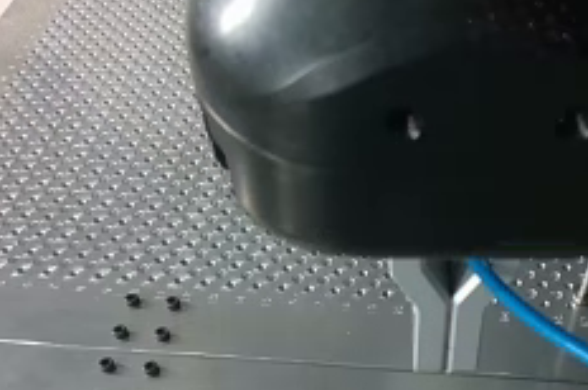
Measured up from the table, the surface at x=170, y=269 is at 0.0 cm.
